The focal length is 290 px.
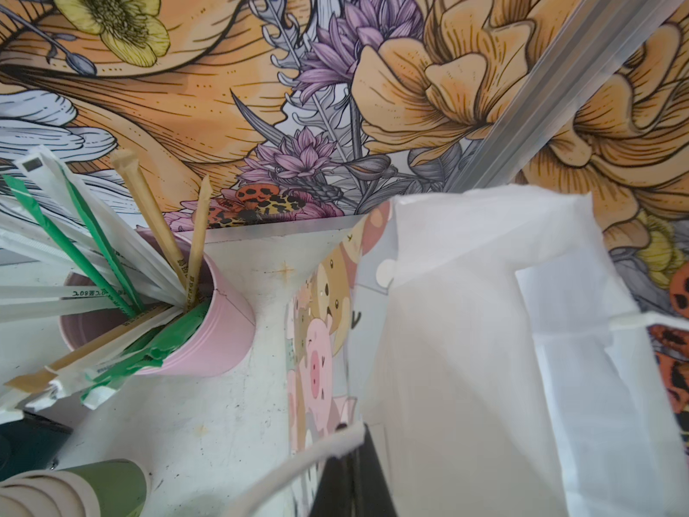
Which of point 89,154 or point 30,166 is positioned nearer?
point 30,166

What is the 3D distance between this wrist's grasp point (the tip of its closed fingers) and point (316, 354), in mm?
88

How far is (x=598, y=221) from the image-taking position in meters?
0.26

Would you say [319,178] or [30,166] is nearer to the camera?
[30,166]

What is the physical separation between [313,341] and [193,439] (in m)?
0.23

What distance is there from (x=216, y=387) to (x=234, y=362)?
3.7 centimetres

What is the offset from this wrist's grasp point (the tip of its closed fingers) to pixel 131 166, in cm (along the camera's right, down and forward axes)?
(-14.0, -11.1, 10.4)

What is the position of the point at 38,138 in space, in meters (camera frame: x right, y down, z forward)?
(-0.259, -0.096, 0.258)

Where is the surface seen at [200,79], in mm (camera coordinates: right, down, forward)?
(-112, -130, 235)

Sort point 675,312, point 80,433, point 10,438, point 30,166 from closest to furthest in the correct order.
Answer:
1. point 30,166
2. point 675,312
3. point 10,438
4. point 80,433

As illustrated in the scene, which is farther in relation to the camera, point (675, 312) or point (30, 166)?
point (675, 312)

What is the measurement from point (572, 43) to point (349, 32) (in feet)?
0.61

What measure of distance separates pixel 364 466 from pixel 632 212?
0.29 metres

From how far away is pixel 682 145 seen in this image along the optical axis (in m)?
0.20

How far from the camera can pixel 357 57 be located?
0.783 ft

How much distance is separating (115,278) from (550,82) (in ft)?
1.31

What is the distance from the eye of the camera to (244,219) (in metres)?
0.42

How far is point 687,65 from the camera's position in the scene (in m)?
0.19

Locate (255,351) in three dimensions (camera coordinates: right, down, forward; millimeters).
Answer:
(-109, 108, 353)

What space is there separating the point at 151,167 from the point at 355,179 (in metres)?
0.22

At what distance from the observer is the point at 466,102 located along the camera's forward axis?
0.974 feet

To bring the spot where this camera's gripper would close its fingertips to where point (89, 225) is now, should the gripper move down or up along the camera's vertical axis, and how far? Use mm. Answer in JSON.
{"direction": "up", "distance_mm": 75}

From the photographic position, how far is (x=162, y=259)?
0.24m

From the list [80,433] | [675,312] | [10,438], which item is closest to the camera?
[675,312]

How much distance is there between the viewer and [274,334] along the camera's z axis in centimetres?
36.2

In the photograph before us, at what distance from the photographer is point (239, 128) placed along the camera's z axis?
28.0cm

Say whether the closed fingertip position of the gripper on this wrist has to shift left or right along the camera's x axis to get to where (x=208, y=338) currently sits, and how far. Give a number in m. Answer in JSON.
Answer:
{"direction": "left", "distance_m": 0.107}
